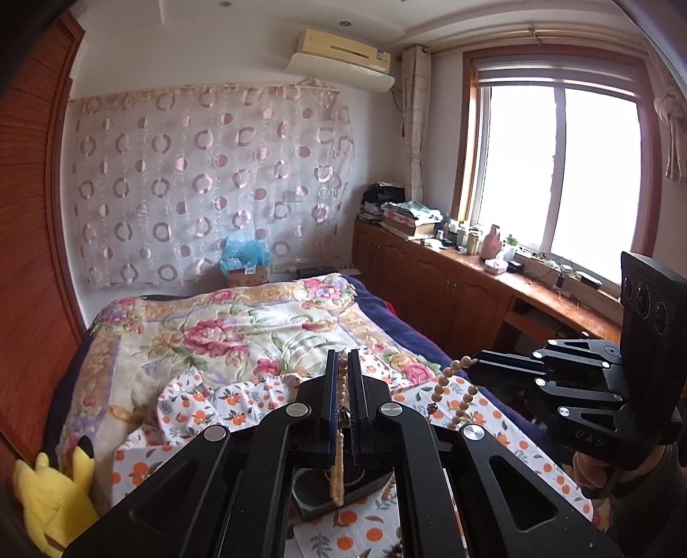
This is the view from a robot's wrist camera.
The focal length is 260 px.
How far into the scene is the surface at (553, 250), counting from the camera? No need to be exact.
Answer: That's 1.3 metres.
how far away is the surface at (371, 266) from the camera in this shot
No need to be exact.
Answer: About 2.2 metres.
how far apart the surface at (335, 180) and the surface at (516, 364)
No need to be exact.
Answer: Somewhere around 2.1 metres.
